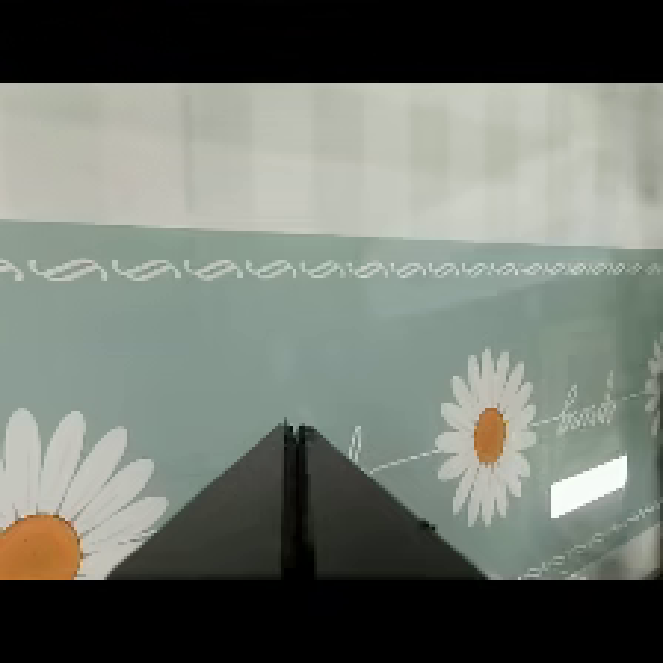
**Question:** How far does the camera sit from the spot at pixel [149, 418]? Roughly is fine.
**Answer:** 0.31 meters

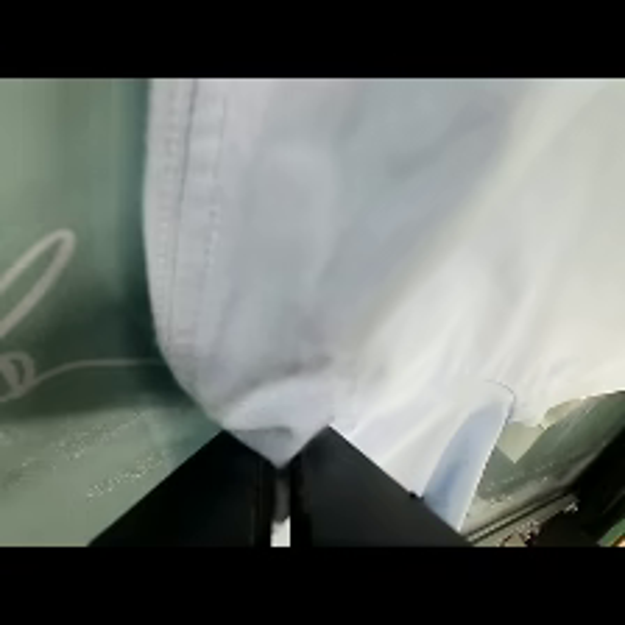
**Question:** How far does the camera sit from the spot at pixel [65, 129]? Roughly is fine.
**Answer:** 0.09 meters

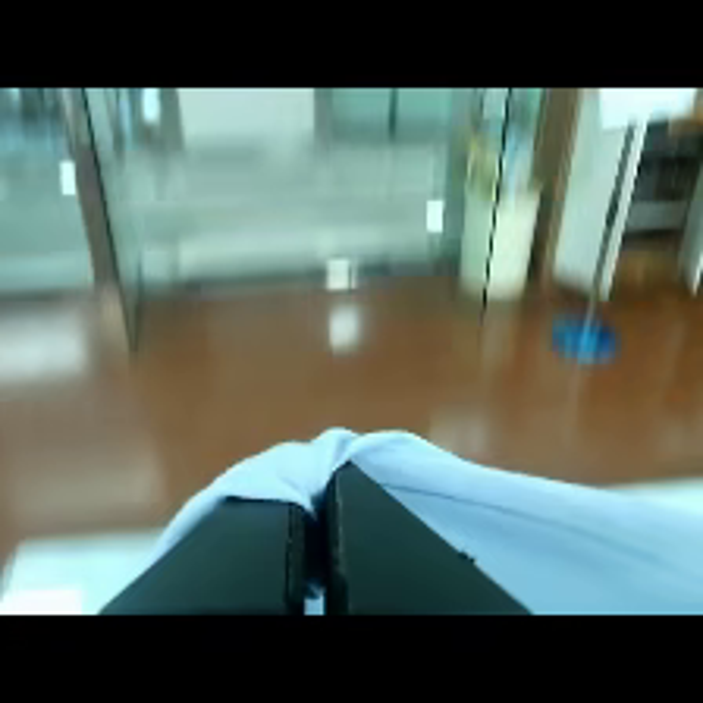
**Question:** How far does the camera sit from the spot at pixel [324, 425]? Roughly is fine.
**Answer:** 1.60 meters

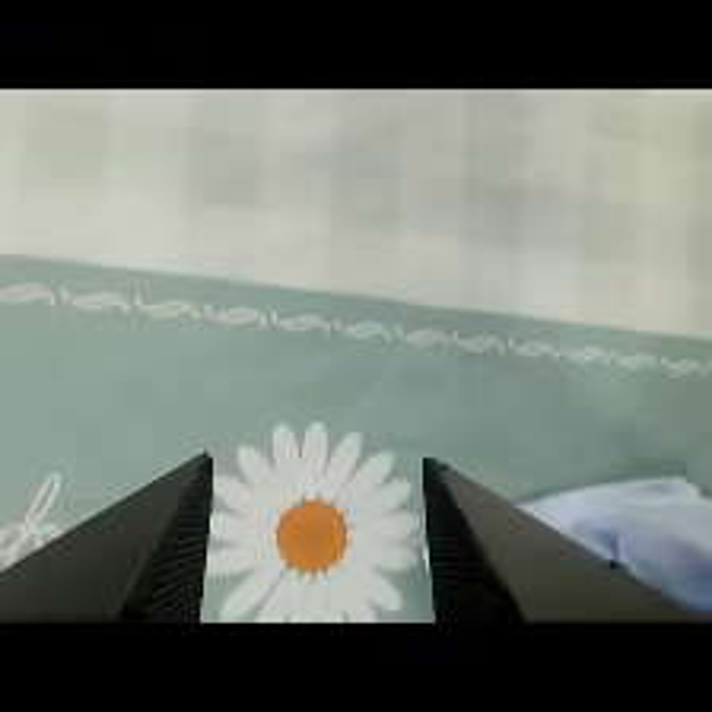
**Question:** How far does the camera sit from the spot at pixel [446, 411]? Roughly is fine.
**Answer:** 0.42 meters

